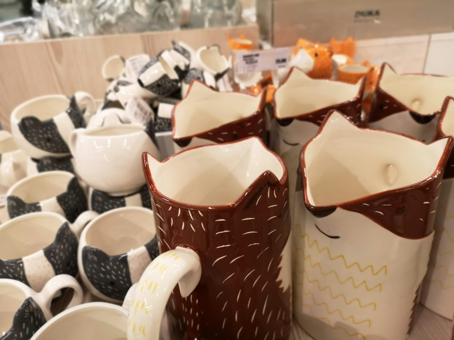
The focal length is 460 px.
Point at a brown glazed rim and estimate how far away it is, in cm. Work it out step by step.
Location: (211, 208)
Edges: (147, 183), (288, 174)
Size in the image = sqrt((288 - 147)^2 + (183 - 174)^2) = 141 px
Real size ≈ 10.6 cm
Depth = focal length * real size / size in the image = 460 * 10.6 / 141 = 34.6 cm
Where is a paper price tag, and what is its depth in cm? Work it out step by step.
Location: (262, 60)
Edges: (236, 63), (289, 56)
Size in the image = sqrt((289 - 236)^2 + (63 - 56)^2) = 53 px
Real size ≈ 7.6 cm
Depth = focal length * real size / size in the image = 460 * 7.6 / 53 = 66.0 cm
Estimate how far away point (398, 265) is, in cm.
36.9
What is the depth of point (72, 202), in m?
0.58
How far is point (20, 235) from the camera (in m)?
0.54
